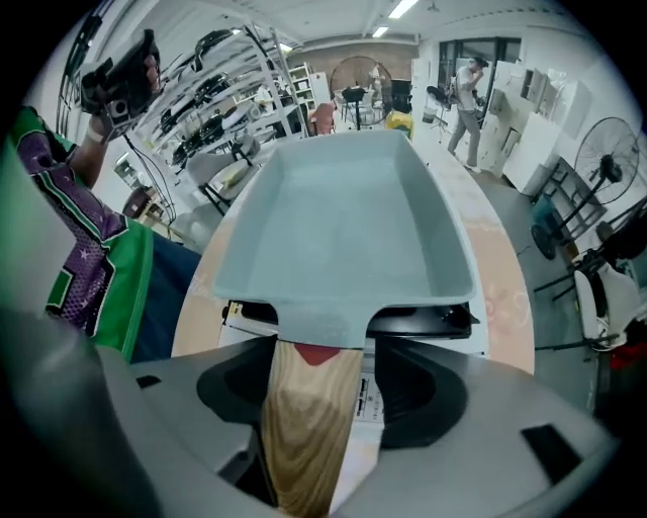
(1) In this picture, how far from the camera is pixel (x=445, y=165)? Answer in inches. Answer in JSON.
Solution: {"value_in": 12.3}
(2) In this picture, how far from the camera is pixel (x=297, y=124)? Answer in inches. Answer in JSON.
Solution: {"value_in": 59.8}
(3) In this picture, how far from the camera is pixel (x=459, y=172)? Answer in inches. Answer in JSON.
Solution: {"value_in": 11.4}
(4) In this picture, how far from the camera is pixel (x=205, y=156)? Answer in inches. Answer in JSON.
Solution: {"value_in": 38.2}
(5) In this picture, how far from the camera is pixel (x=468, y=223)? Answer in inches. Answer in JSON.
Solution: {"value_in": 8.8}
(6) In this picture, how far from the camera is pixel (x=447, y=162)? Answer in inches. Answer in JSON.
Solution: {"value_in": 12.6}
